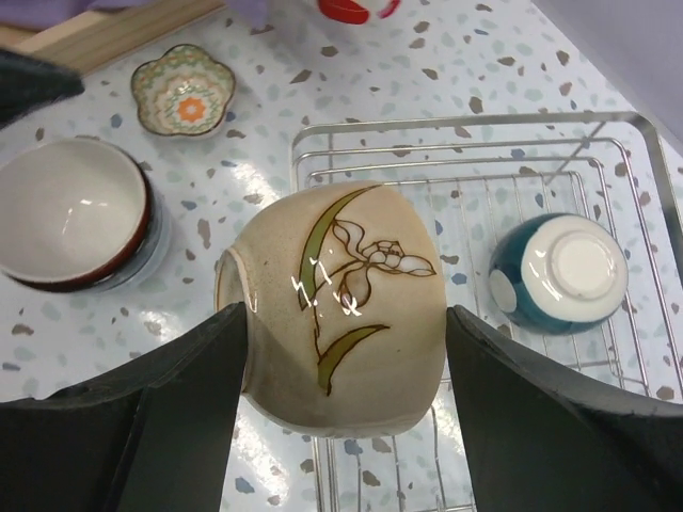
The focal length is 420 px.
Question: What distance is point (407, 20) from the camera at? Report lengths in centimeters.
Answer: 47.9 centimeters

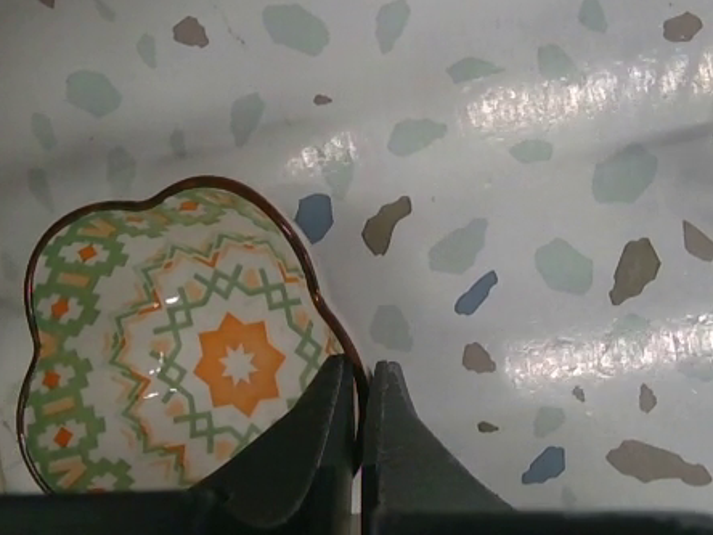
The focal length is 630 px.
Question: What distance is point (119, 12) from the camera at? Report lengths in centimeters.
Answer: 19.1 centimeters

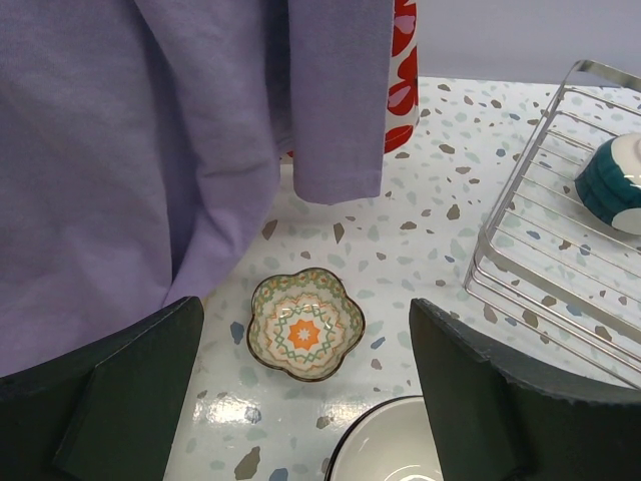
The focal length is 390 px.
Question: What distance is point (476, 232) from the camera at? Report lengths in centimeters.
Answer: 43.5 centimeters

